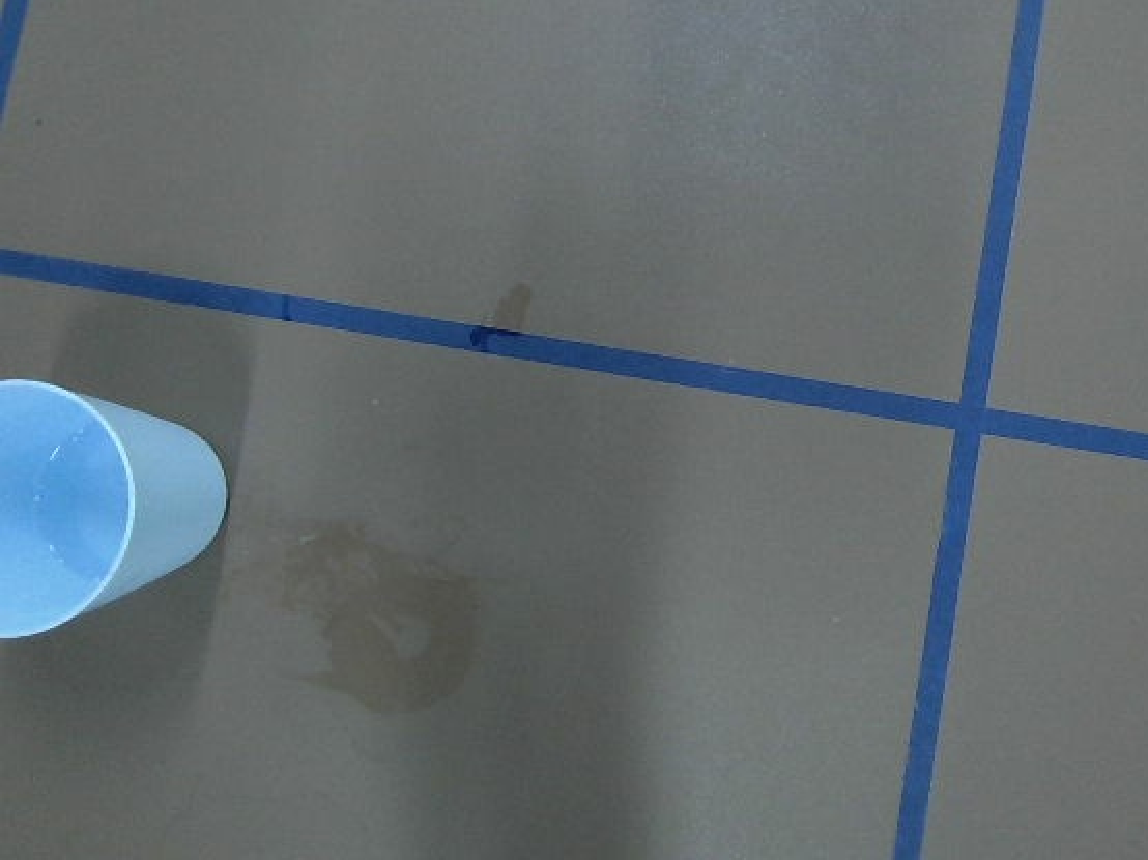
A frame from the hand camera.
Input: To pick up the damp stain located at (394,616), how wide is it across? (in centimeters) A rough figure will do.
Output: about 6 centimeters
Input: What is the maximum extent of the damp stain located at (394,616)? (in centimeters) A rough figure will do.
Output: about 8 centimeters
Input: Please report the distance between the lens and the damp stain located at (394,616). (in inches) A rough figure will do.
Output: about 14 inches
